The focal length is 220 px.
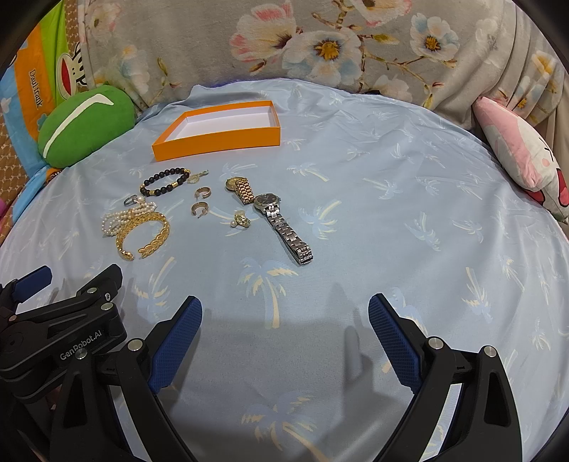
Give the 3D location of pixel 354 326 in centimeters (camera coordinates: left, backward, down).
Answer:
(-4.3, -12.7, 5.6)

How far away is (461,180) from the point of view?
10.89 inches

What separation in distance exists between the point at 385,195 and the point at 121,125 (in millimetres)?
701

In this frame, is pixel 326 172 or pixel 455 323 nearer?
pixel 455 323

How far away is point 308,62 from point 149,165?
48.2cm

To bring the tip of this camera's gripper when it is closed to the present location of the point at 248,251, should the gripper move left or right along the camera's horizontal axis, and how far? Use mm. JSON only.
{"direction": "left", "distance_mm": 31}

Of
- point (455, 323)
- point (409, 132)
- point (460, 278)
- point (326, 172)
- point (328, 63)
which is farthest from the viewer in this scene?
point (328, 63)

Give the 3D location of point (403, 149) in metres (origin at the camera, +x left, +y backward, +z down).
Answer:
(-0.203, -0.321, -0.157)

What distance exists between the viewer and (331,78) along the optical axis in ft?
1.60

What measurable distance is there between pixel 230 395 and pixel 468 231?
273mm

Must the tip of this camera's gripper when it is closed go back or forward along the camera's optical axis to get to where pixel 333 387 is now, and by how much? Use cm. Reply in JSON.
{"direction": "back", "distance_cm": 2.9}

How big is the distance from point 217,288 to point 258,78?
0.60 m

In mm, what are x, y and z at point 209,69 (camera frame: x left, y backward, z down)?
(219, -462, -486)

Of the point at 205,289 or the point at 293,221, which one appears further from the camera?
the point at 293,221

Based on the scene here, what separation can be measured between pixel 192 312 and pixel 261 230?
10.2cm

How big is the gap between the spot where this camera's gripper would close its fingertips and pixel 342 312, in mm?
38

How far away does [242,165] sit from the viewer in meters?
0.27

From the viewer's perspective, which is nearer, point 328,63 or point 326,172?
point 326,172

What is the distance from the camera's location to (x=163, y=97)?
0.51m

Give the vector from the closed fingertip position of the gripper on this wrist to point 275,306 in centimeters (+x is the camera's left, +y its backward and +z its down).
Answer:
(0.8, -1.0, 0.7)

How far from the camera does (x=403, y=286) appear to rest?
0.478 feet

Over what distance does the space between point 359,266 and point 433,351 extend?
0.336 feet

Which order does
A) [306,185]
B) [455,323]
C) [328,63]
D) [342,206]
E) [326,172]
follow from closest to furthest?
[455,323] → [342,206] → [306,185] → [326,172] → [328,63]

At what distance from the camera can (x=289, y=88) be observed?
451mm

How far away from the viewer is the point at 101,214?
8.26 inches

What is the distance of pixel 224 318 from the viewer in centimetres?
13.2

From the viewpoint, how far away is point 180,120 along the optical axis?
0.39m
